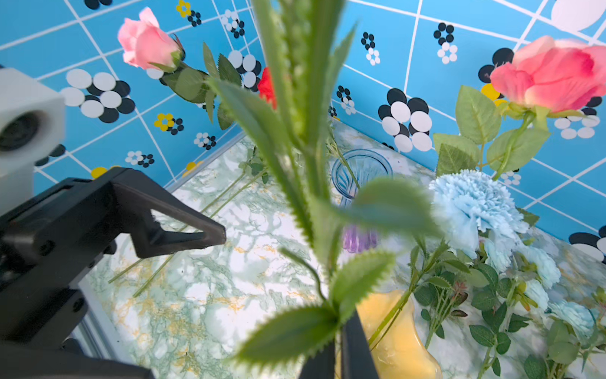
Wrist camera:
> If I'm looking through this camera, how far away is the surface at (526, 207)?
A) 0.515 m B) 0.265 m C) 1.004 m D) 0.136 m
A)
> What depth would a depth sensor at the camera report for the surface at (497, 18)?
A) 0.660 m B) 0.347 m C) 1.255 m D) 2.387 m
B)
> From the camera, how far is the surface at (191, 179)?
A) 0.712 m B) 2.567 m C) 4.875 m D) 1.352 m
A)
